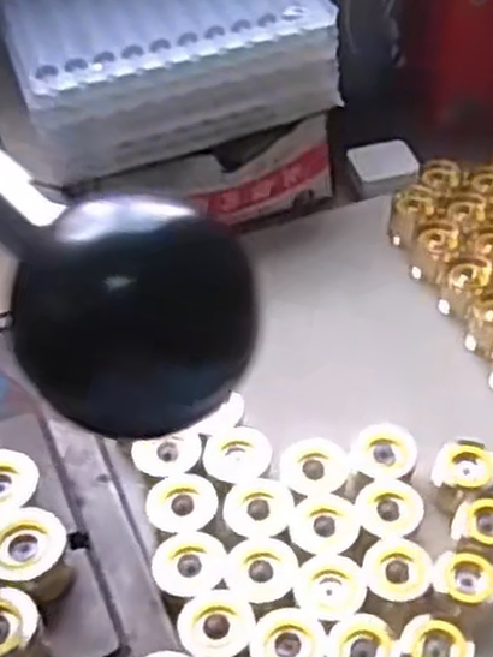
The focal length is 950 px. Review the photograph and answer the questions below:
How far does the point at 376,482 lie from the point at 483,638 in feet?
0.384

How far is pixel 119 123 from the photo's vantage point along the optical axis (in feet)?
2.278

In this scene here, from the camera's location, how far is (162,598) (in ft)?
1.849

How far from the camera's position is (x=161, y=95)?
691mm

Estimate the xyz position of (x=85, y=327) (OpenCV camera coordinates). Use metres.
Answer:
(-0.022, 0.000, 0.135)

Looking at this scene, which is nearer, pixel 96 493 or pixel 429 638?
pixel 429 638

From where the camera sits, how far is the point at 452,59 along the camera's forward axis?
83.7 cm

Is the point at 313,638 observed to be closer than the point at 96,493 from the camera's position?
Yes

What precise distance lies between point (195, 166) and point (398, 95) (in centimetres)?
24.1

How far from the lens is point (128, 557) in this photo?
23.08 inches

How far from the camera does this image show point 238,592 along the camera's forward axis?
547mm

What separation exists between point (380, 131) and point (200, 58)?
0.253 meters

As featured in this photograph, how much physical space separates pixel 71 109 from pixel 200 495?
28.0cm

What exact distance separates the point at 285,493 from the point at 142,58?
0.314m

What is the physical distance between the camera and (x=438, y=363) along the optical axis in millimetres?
708

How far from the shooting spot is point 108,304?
0.444 ft

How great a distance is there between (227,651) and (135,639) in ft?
0.197

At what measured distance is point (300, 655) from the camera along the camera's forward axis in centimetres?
52.1

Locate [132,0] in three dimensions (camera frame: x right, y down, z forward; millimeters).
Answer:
(-78, -233, 704)

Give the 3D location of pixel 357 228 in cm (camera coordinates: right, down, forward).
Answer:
(11.4, -10.0, 96.2)
